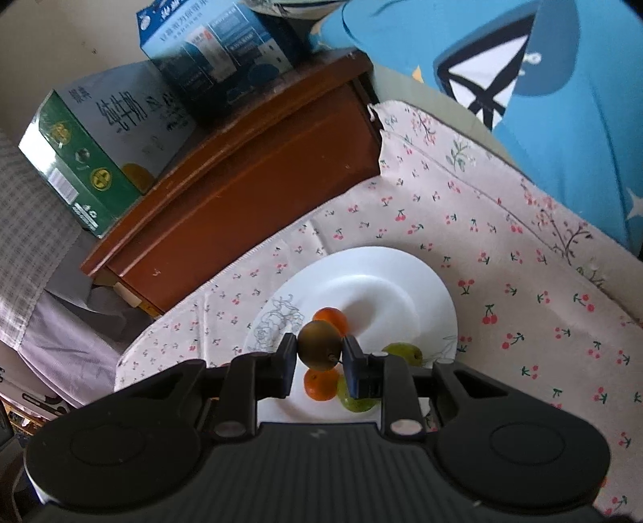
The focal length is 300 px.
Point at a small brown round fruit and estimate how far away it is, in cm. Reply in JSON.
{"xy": [318, 340], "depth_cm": 13.6}
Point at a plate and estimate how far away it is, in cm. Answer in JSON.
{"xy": [392, 298], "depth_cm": 25.2}
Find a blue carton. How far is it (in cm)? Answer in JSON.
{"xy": [215, 50], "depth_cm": 39.5}
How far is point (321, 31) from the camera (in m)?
0.332
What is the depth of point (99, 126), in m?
0.262
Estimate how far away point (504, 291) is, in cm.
20.3
